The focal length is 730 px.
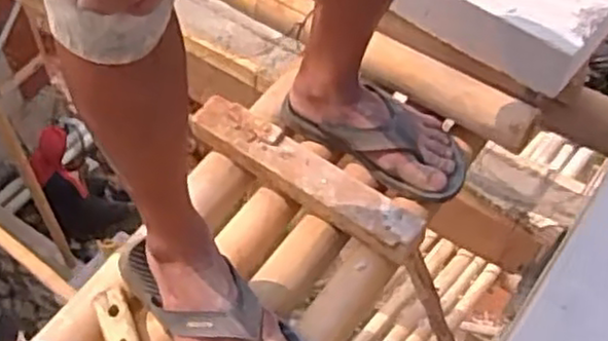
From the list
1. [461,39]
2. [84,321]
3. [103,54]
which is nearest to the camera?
[103,54]

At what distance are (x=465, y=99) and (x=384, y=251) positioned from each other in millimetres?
220

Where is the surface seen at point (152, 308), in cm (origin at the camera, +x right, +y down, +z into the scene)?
(-16.7, 15.2, 78.6)

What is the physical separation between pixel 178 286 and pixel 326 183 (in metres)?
0.218

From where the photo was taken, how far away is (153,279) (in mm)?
801

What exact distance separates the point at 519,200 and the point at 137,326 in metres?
1.130

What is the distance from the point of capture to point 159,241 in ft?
2.443

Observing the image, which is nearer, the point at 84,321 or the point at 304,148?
the point at 84,321

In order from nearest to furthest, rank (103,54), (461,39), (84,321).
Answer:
1. (103,54)
2. (84,321)
3. (461,39)

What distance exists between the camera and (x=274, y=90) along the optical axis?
0.990 meters

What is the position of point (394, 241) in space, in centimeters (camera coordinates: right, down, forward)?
(10.0, 8.0, 81.5)

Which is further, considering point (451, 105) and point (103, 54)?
point (451, 105)

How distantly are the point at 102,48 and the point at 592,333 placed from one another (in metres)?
0.402

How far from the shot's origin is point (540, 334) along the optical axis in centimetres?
51.4

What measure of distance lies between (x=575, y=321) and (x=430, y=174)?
0.378 meters

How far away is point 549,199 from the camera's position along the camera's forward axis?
1680mm

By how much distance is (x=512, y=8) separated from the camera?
853 millimetres

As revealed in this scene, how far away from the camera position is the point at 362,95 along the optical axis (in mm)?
895

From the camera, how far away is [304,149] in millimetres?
884

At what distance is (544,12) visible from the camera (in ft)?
2.782

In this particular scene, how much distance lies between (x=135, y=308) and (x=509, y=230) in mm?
1145

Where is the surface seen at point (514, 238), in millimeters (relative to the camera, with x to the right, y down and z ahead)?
(491, 162, 1719)
